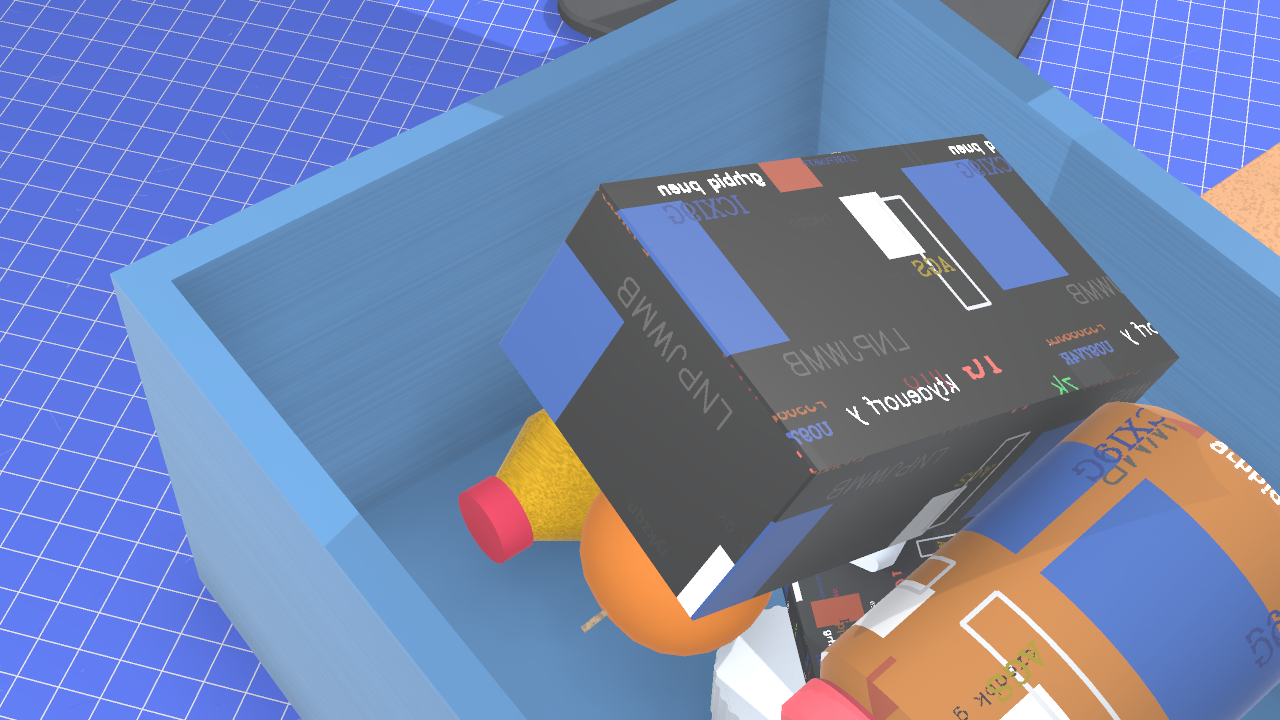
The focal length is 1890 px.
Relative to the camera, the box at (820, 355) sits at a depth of 0.482 metres.
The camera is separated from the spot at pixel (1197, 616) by 0.485 metres.
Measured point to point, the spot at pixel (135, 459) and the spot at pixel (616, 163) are 0.232 metres apart.
